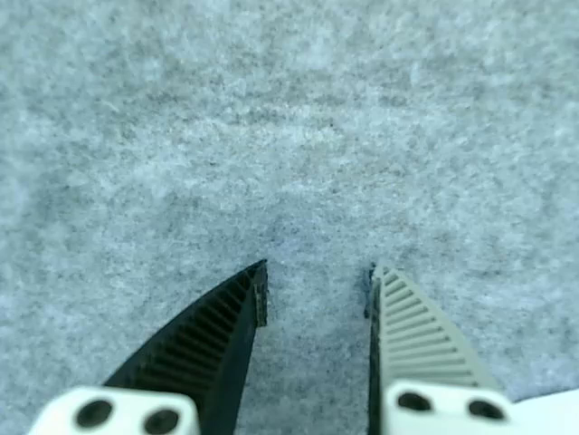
The camera is separated from the spot at (5, 74) by 0.141 metres.
Of the spot at (33, 397) and the spot at (175, 45), the camera is closer to the spot at (175, 45).
A straight line from the spot at (33, 397) to the spot at (5, 74) would be 0.124 metres long.
The picture puts the spot at (39, 240) at a depth of 0.153 metres.
The spot at (39, 240) lies at a distance from the spot at (175, 45) of about 0.087 metres.
